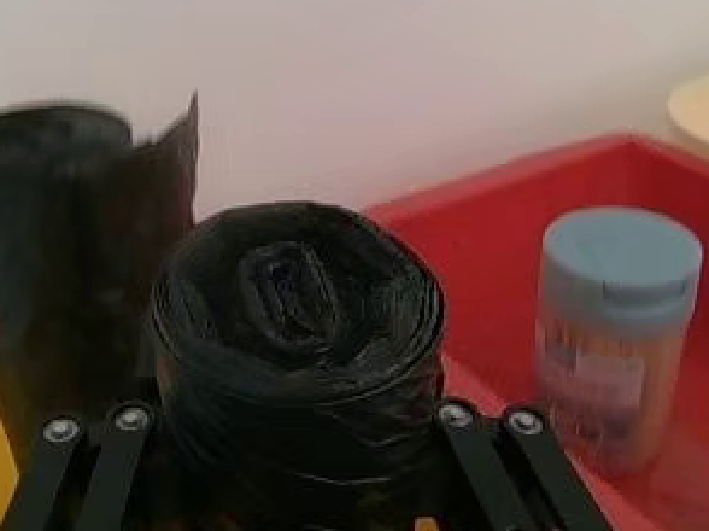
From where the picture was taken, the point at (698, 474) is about 0.341 metres away.
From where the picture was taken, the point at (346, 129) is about 0.430 metres away.
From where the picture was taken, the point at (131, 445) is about 0.142 metres away.
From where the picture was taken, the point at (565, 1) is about 0.474 metres away.
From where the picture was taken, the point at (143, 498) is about 0.140 metres away.
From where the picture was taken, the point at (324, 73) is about 0.413 metres away.
